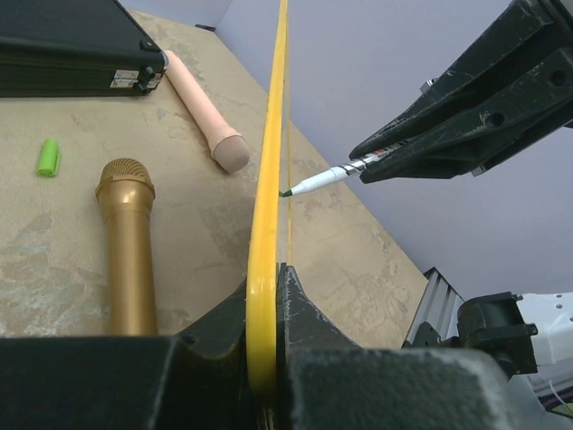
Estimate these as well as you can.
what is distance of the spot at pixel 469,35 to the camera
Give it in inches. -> 23.4 in
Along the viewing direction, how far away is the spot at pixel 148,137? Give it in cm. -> 43.1 cm
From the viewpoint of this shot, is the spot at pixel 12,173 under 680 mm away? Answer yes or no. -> Yes
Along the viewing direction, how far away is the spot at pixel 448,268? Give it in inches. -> 27.6 in
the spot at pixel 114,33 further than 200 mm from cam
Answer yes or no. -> Yes
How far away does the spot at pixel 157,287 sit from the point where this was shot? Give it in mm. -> 313 mm
